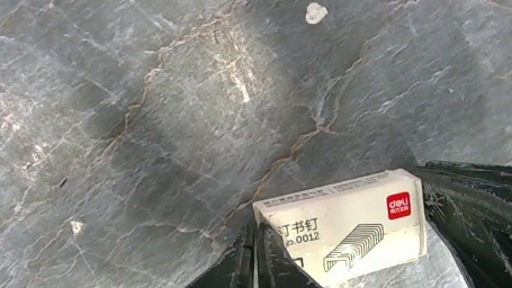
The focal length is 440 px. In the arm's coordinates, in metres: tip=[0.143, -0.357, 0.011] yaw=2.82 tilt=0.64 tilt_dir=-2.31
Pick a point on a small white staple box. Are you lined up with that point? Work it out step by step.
Small white staple box: pixel (347, 230)
Going straight down, the gripper lands at: (250, 234)
Error right in the picture ≈ 0.028 m
Error up in the picture ≈ 0.005 m
Picture right, in the arm's axes = (cos(yaw), sin(yaw)) = (cos(2.82), sin(2.82)) = (-0.949, 0.316)
Picture up, in the arm's axes = (-sin(yaw), cos(yaw)) = (-0.316, -0.949)
Move = error right × picture right + error up × picture up = 0.028 × (-0.949, 0.316) + 0.005 × (-0.316, -0.949) = (-0.028, 0.004) m
Goal = tip + move = (0.143, -0.357) + (-0.028, 0.004) = (0.115, -0.353) m
Length of the move = √((-0.028)² + 0.004²) = 0.028 m
Lined up (within 0.02 m)? 0.028 ≥ 0.02, so no
